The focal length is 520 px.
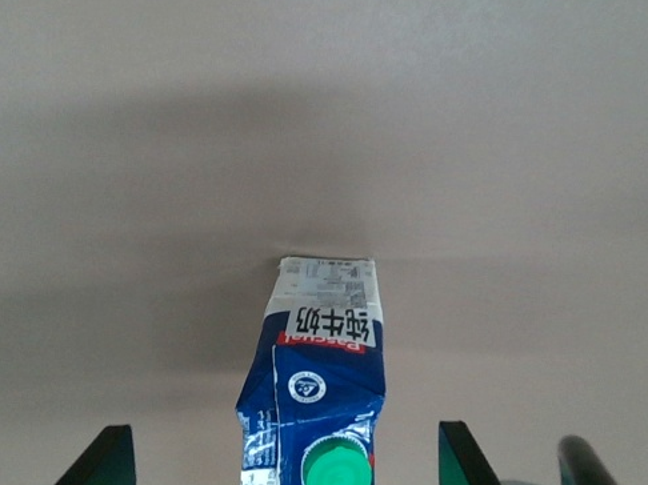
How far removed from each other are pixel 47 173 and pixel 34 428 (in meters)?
0.25

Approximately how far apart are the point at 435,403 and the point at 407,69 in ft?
0.94

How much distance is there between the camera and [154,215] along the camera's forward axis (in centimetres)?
40.7

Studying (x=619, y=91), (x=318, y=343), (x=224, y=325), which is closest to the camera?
(x=318, y=343)

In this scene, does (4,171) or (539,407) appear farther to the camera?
(539,407)

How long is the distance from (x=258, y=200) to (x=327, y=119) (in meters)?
0.08

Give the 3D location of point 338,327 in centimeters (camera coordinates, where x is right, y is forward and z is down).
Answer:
(0.8, 29.6, 4.8)

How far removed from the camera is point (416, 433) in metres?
0.47

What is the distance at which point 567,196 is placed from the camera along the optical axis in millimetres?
399

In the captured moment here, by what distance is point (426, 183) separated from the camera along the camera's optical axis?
39.7 centimetres

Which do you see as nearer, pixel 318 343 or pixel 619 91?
pixel 318 343

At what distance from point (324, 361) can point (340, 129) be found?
0.625 feet

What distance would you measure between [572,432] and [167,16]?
1.607 ft

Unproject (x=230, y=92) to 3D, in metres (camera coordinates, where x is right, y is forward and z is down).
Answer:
(-0.069, 0.376, -0.109)

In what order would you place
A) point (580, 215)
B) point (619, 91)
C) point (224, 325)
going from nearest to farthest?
point (619, 91) → point (580, 215) → point (224, 325)

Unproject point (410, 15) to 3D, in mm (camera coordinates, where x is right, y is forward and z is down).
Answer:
(60, 357, -158)

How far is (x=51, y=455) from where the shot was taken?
0.49 metres

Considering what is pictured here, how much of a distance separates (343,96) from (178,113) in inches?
4.83

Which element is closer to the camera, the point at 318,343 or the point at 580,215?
the point at 318,343

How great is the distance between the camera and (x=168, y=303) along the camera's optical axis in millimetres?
432

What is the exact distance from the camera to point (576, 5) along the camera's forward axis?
1.163 feet

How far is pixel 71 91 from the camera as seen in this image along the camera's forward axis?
37.6cm

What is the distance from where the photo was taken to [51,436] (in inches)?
18.84
